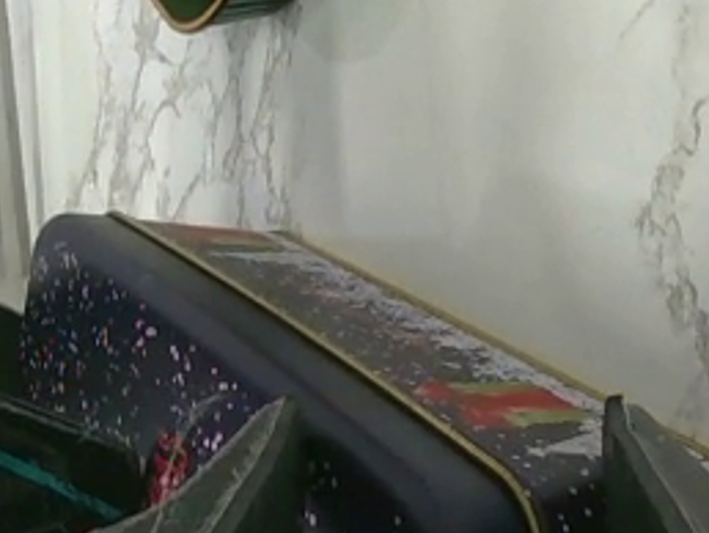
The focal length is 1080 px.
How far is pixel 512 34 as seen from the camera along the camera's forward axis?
21.2 cm

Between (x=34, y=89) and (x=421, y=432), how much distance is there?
37.3 centimetres

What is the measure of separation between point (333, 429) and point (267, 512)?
3.1cm

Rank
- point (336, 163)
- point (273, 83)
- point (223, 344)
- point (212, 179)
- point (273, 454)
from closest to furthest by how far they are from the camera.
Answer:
point (273, 454) < point (223, 344) < point (336, 163) < point (273, 83) < point (212, 179)

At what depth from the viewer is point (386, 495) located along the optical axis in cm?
13.4

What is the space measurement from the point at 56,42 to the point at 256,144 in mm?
185

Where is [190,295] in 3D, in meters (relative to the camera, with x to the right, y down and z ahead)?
(-0.028, 0.005, 0.193)

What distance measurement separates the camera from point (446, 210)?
0.23m

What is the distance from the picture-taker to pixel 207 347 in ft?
0.59

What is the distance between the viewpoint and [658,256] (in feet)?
0.58

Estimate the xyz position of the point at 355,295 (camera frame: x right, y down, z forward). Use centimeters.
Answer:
(0.1, 0.6, 21.1)

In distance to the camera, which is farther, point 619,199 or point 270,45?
point 270,45

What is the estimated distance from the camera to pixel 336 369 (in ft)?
0.53

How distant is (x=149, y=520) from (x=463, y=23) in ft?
0.49

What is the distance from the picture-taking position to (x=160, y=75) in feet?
1.18

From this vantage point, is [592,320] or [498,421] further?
[592,320]

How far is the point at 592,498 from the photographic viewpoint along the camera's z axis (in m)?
0.13

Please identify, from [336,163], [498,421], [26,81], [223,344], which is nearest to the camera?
[498,421]

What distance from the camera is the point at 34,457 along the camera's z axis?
190 mm

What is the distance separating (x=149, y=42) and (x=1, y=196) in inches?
5.10

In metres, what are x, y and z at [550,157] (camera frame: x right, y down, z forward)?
(0.037, -0.020, 0.201)

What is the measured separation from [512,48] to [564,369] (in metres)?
0.07

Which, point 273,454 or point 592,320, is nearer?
point 273,454
